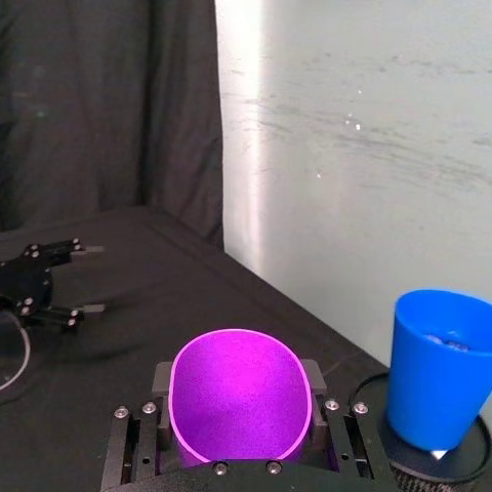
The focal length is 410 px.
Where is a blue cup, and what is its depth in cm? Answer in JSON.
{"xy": [444, 349], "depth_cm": 20.3}
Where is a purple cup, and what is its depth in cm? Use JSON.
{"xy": [239, 383], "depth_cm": 17.1}
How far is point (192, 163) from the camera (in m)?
0.912
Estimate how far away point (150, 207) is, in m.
0.883
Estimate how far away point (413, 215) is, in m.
0.667
